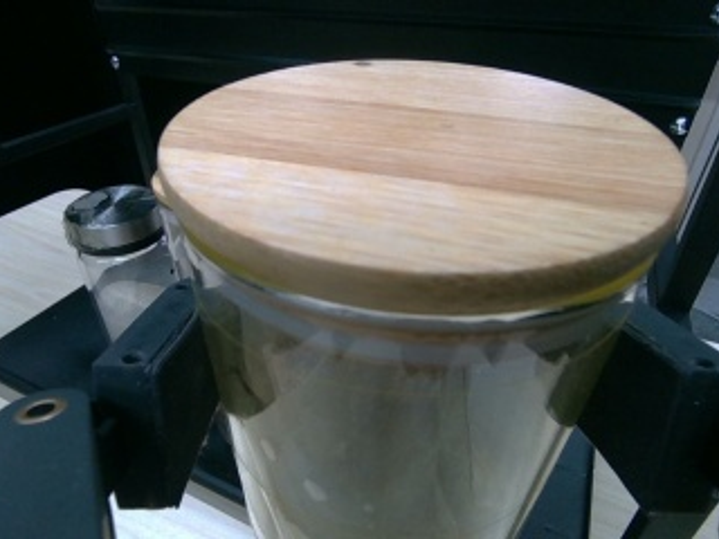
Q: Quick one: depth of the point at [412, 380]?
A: 5.1 cm from the camera.
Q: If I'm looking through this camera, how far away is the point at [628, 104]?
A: Maybe 25.4 cm.
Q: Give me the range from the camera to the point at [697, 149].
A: It's roughly 128.7 cm from the lens.
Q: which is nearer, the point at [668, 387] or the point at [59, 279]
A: The point at [668, 387] is the nearer one.
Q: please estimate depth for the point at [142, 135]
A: Around 41.1 cm.
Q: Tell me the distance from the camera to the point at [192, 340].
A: 7.5 cm, roughly.
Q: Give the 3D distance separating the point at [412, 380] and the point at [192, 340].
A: Just about 4.0 cm.
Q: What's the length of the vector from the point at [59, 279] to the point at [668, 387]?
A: roughly 47.2 cm
